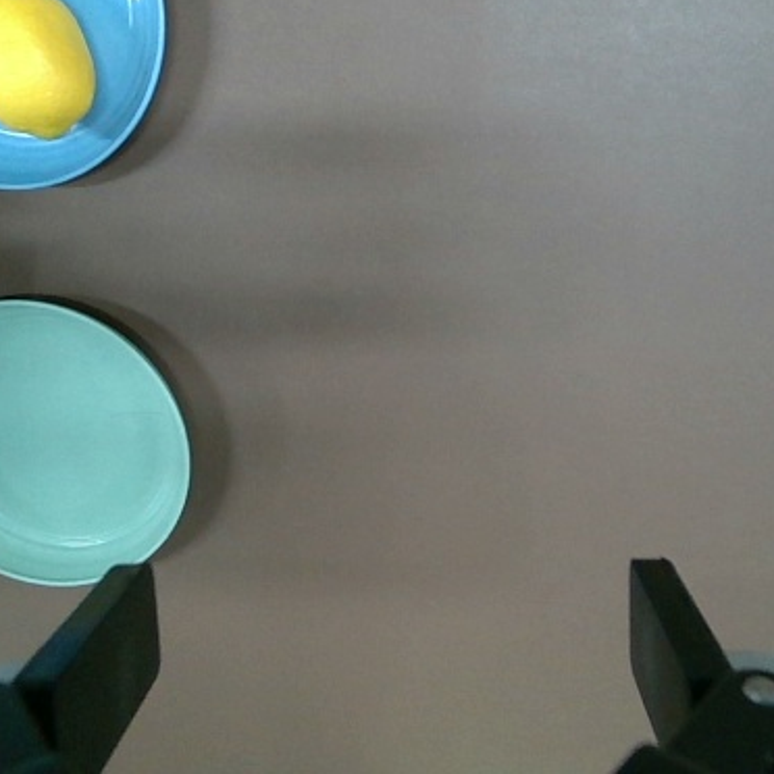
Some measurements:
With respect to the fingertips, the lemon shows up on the left side of the frame.
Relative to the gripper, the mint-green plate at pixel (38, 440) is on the left.
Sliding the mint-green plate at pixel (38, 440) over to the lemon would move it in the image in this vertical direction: up.
